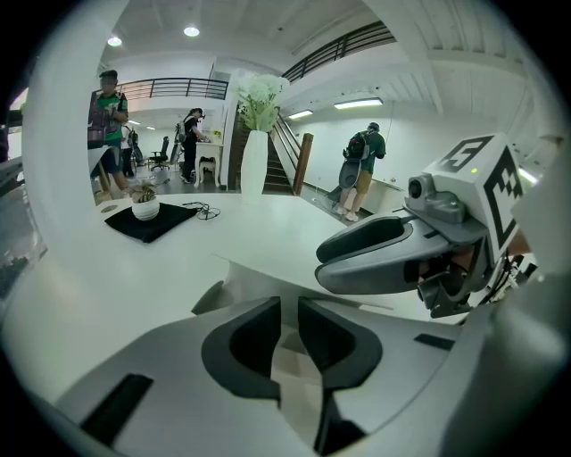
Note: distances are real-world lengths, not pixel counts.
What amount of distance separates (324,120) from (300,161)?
2.099m

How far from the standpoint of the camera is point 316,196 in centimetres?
307.1

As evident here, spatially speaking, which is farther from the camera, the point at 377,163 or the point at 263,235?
the point at 377,163

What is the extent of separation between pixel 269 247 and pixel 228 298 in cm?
11.7

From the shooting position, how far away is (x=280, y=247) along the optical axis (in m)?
0.243

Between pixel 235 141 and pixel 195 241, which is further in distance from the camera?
pixel 235 141

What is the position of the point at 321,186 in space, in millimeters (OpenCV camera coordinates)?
(995, -1254, 3686)

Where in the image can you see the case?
(253, 273)

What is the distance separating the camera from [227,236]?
240mm

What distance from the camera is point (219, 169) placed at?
210.2 centimetres

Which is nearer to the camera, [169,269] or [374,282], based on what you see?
[374,282]

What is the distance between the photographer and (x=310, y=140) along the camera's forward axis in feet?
7.602

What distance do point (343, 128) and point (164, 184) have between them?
169.66 inches

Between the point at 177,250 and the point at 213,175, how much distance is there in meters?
3.090

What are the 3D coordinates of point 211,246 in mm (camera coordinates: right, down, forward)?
(-125, 28, 204)

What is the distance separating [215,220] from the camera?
0.914 ft

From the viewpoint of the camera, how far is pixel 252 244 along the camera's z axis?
23.5 centimetres

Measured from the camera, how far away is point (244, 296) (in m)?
0.142
